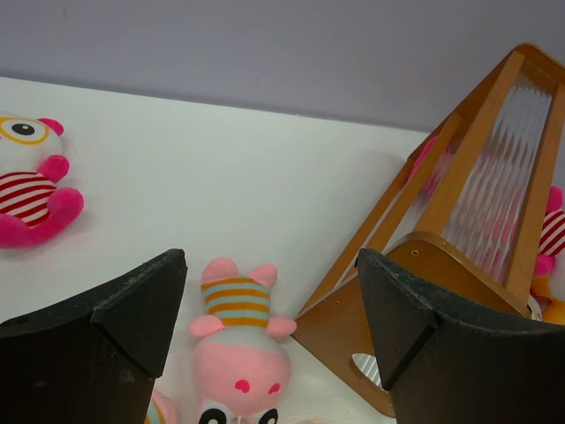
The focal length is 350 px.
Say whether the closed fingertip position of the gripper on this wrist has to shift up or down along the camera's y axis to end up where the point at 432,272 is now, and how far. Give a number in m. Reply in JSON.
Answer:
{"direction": "down", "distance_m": 0.026}

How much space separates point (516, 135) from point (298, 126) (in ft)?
1.301

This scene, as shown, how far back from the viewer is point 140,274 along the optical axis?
0.362 feet

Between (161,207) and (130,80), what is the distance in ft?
0.801

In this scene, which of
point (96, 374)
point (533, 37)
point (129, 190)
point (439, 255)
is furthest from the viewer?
point (533, 37)

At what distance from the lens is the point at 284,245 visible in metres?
0.560

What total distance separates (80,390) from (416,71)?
75.7 centimetres

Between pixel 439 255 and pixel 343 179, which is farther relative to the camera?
pixel 343 179

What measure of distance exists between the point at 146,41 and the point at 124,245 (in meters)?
0.319

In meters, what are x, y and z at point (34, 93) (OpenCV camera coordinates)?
(-0.398, -0.197, 0.543)

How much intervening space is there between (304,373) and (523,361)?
1.519 ft

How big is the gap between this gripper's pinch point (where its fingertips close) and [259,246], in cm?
39.6

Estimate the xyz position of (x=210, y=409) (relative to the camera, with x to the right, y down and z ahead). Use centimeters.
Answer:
(-7.9, 20.4, 36.4)

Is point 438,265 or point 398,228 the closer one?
point 438,265

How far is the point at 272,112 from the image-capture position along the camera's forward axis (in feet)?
2.304

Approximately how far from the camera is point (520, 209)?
1.110 ft

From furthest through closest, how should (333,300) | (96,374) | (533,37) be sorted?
(533,37), (333,300), (96,374)

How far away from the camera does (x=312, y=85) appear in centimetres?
67.0

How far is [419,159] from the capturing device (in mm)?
702

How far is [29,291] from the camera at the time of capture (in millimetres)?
411

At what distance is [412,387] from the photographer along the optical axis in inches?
3.50

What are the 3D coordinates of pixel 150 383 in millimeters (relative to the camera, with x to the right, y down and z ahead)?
(-43, 53, 109)

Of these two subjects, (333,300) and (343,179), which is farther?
(343,179)

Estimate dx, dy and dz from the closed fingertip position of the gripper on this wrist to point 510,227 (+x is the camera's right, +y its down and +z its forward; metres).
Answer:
(0.217, -0.006, 0.171)

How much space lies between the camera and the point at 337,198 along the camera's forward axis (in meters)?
0.648

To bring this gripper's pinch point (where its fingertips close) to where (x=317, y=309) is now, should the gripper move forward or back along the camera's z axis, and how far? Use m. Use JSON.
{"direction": "forward", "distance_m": 0.252}
